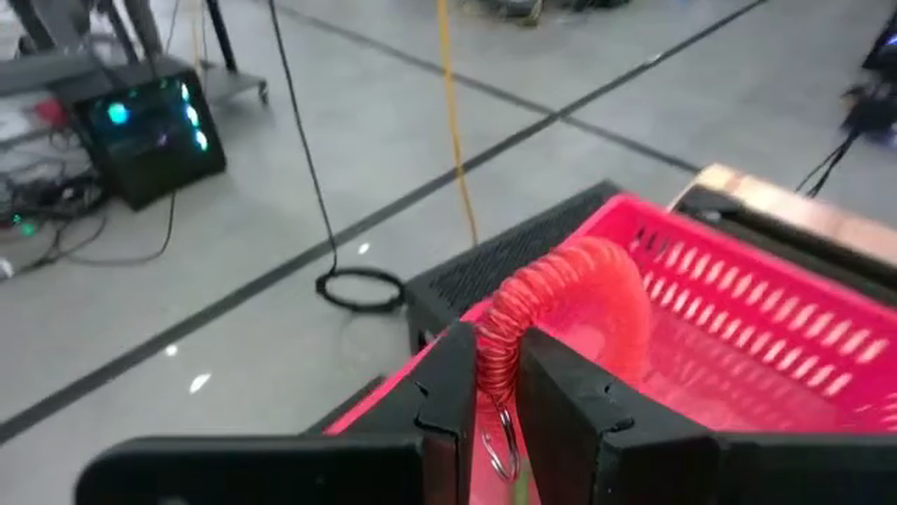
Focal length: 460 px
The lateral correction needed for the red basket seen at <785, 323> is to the right.
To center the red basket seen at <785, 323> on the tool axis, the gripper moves 6.0 in right and 1.9 in down.
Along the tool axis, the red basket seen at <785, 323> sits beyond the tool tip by 3.9 in.
